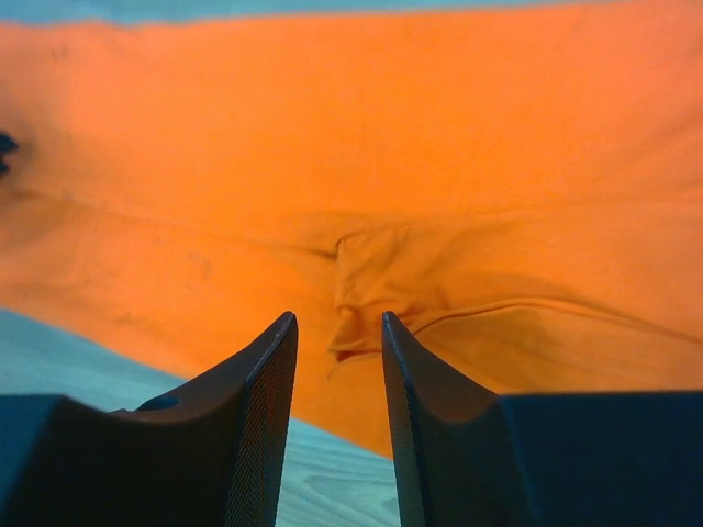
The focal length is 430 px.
Which one is deeper in the image, the spot at (353, 378) or the spot at (200, 399)? Format: JSON
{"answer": "spot at (353, 378)"}
